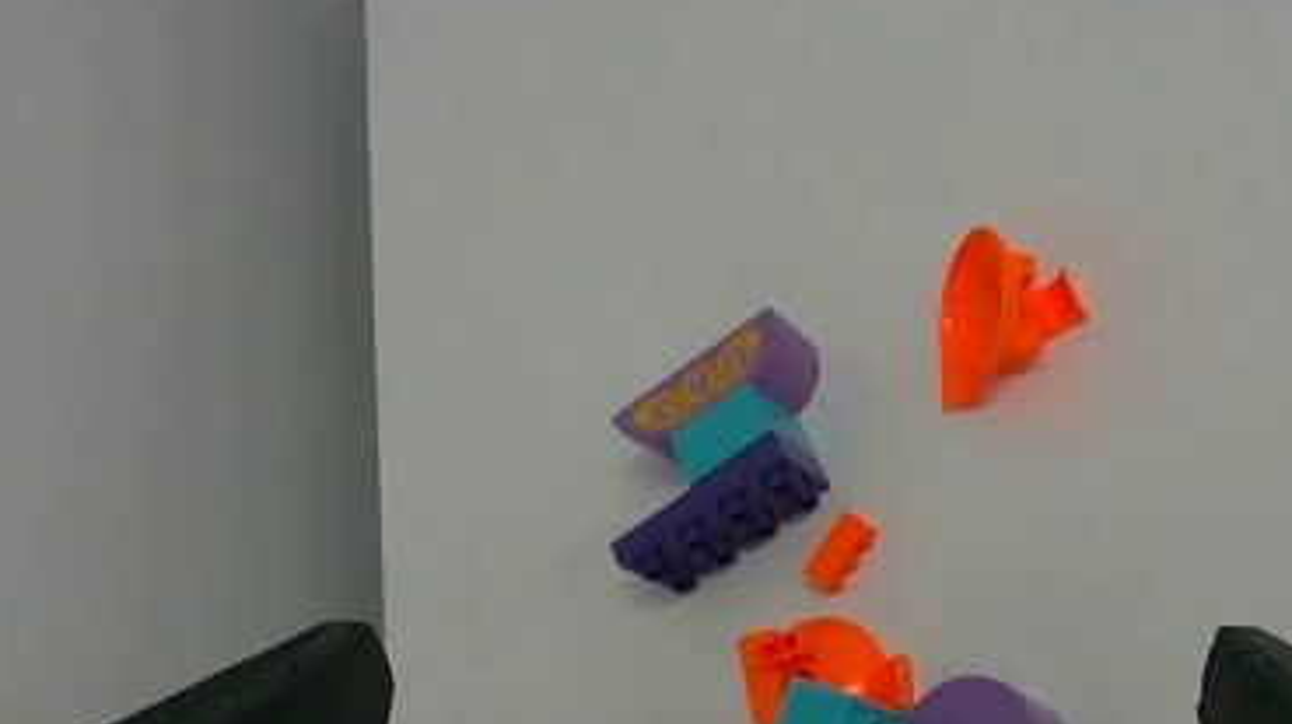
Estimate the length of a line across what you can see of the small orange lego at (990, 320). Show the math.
True span ≈ 4.0 cm
Edges: (949, 265), (1025, 366)
Apparent span = √((1025 - 949)² + (366 - 265)²) = 126 px
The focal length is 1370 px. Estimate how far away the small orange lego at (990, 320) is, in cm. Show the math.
Depth = focal length · true span / apparent span = 1370 · 4.0 / 126 = 43.5 cm
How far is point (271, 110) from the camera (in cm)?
63.8
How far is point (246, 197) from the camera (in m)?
0.61
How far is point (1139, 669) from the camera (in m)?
0.37
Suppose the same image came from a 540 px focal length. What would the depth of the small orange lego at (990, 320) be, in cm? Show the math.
Depth = focal length · true span / apparent span = 540 · 4.0 / 126 = 17.1 cm
